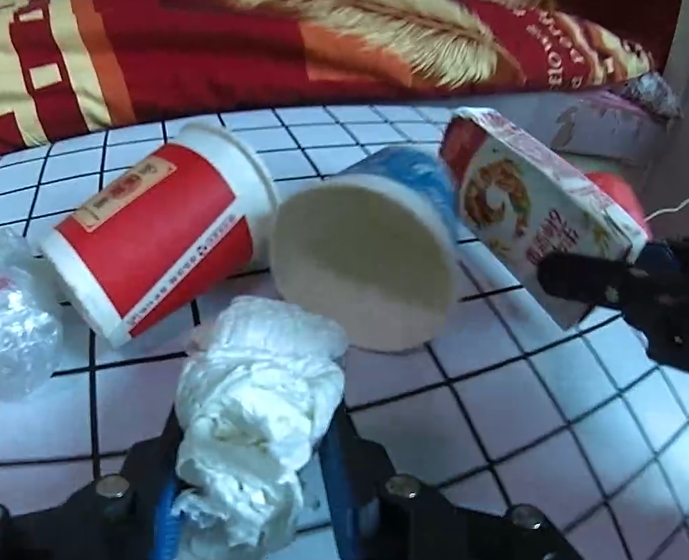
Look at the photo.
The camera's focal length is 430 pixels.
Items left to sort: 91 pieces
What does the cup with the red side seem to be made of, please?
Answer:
It seems to be made of paper.
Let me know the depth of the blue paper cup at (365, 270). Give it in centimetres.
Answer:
15.4
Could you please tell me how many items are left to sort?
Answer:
There are 91 pieces left to sort.
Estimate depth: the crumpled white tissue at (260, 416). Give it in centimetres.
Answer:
8.7
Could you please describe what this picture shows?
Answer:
A gripper is at a crumpled white item on a grid-patterned surface, with two cups lying on their sides, a printed box and some clear plastic nearby, and a patterned red fabric behind them.
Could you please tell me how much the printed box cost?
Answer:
Sorry, the photo can't show that.
